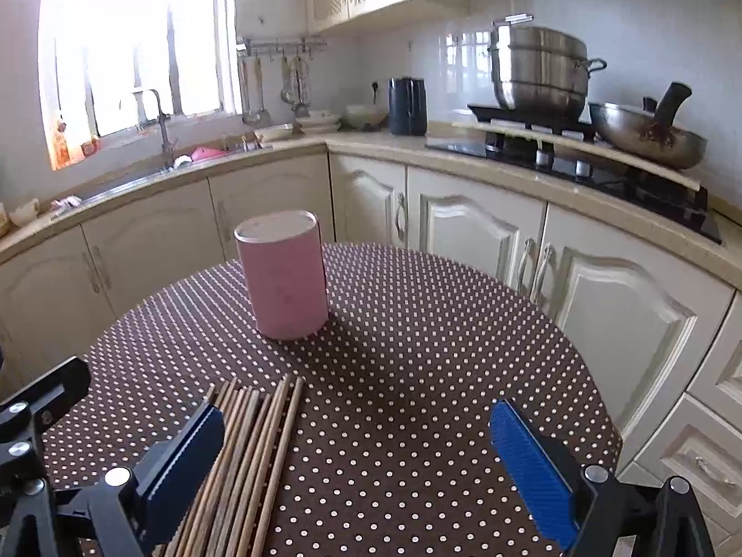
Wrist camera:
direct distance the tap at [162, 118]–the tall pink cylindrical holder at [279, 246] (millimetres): 1288
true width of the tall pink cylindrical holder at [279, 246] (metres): 0.078
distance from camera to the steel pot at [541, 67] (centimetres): 59.4
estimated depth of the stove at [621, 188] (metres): 0.569
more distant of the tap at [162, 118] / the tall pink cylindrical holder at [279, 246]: tap
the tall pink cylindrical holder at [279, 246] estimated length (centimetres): 13.6
